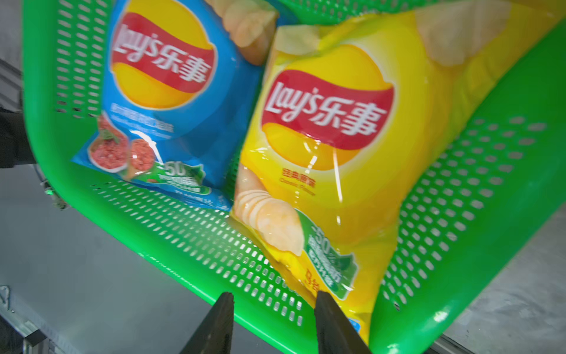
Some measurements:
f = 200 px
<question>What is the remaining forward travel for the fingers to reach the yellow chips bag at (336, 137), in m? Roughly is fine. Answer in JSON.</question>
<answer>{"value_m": 0.06}</answer>
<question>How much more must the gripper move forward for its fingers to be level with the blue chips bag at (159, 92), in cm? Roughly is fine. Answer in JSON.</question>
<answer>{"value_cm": 10}</answer>
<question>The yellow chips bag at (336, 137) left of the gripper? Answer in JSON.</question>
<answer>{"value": false}</answer>
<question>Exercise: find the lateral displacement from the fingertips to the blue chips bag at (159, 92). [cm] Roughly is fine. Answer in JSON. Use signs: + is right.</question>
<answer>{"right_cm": -9}</answer>
